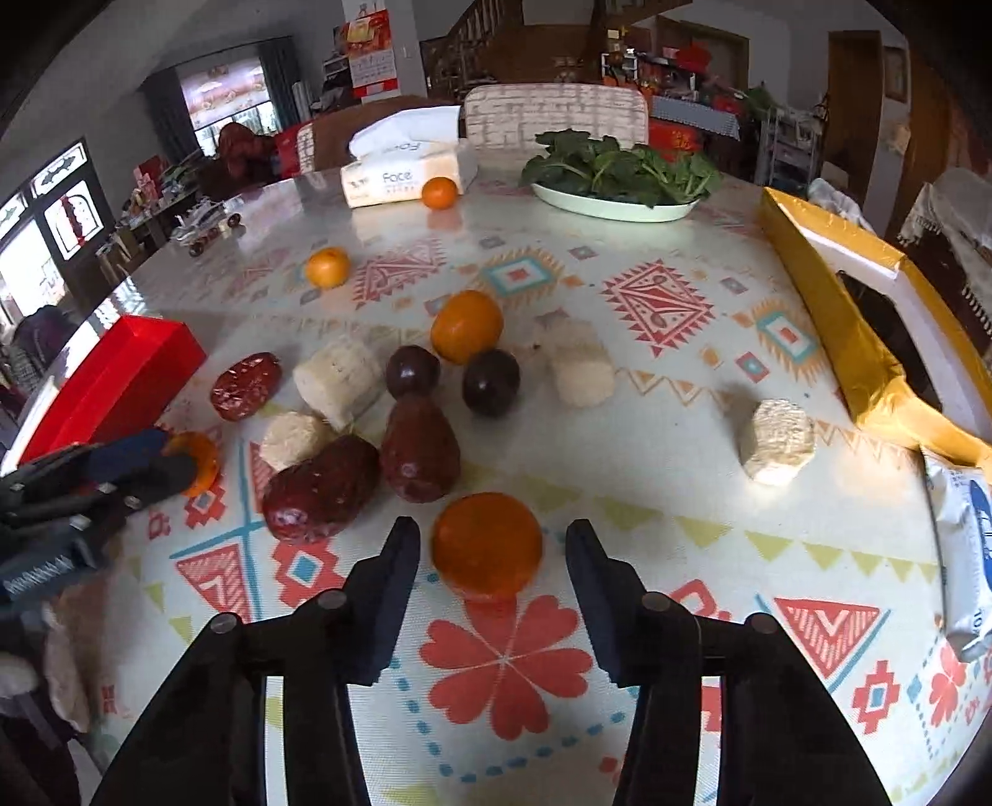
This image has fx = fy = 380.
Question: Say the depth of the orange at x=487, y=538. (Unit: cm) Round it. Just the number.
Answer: 11

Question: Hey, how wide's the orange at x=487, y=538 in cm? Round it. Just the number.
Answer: 3

